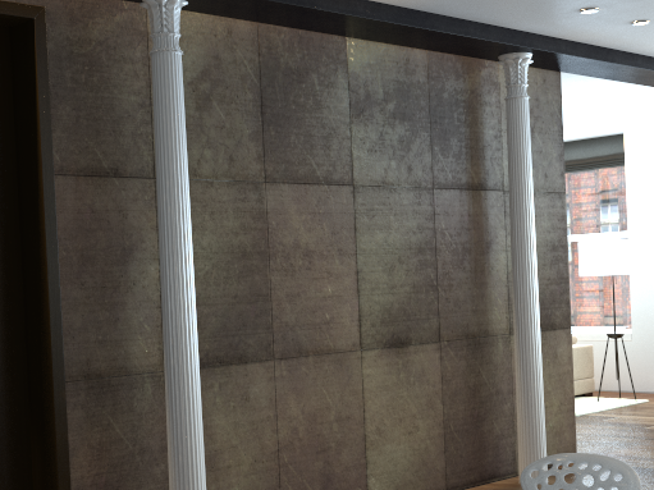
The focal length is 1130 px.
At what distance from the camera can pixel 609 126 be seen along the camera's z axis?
12.7 meters

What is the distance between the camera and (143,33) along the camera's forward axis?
5886mm

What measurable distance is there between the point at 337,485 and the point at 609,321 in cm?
772

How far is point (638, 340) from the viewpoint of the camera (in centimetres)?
1301

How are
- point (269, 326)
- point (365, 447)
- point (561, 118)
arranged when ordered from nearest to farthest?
point (269, 326) < point (365, 447) < point (561, 118)

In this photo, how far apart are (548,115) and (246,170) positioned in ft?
9.84

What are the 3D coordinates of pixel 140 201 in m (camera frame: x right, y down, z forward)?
(-0.96, -0.22, 5.80)

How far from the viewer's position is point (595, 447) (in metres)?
9.13

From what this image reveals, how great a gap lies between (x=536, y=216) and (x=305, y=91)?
7.83ft

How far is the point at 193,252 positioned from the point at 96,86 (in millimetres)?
1008

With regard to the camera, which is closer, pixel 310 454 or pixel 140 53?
pixel 140 53

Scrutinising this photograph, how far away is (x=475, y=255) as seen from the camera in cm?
774

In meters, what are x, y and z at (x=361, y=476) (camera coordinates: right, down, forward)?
(0.21, 1.41, 6.84)

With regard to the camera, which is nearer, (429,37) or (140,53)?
(140,53)

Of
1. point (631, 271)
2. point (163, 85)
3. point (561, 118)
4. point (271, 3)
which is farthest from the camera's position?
point (631, 271)

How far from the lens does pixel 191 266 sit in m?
5.64

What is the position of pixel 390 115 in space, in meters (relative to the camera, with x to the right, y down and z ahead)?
(0.40, -0.81, 7.21)

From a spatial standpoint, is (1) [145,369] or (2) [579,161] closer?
(1) [145,369]

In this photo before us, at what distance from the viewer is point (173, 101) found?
5.62m

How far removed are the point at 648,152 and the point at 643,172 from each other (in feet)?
0.72

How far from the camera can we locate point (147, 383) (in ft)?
18.9

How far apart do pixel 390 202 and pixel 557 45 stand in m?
1.69

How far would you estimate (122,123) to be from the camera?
5.75 metres
